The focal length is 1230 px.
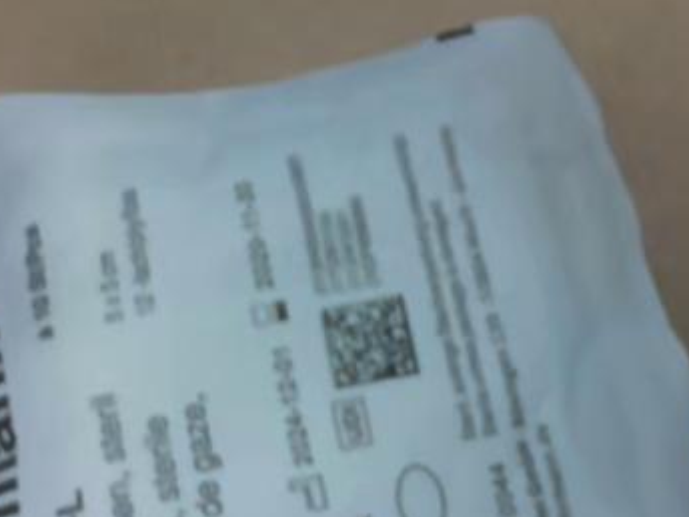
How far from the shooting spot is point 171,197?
138mm

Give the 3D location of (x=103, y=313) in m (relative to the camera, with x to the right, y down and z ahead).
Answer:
(-0.026, 0.006, 0.133)

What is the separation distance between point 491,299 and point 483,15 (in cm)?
5.9

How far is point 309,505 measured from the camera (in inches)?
4.99

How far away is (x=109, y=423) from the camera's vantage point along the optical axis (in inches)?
5.07

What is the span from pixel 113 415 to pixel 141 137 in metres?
0.03

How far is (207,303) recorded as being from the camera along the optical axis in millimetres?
134

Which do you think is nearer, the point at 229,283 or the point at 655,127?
the point at 229,283

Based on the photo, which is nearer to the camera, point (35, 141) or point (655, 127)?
point (35, 141)

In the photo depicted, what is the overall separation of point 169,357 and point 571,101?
5.8cm

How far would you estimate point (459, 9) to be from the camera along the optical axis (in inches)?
7.16

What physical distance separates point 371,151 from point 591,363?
34mm

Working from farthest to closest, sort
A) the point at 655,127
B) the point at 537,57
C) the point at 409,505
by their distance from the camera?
the point at 655,127 > the point at 537,57 > the point at 409,505

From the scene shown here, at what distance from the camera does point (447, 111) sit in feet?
0.48

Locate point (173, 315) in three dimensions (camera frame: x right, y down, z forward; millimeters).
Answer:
(-19, 6, 134)

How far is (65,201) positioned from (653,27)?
0.307 ft

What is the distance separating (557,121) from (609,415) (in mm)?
37

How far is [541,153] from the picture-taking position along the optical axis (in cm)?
14.7

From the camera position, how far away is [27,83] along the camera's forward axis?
171mm

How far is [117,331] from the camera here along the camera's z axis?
133mm

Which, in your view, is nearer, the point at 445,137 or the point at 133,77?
the point at 445,137

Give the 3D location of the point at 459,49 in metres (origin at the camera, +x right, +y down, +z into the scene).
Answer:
(0.014, -0.025, 0.152)

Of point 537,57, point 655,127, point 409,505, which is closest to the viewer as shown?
point 409,505
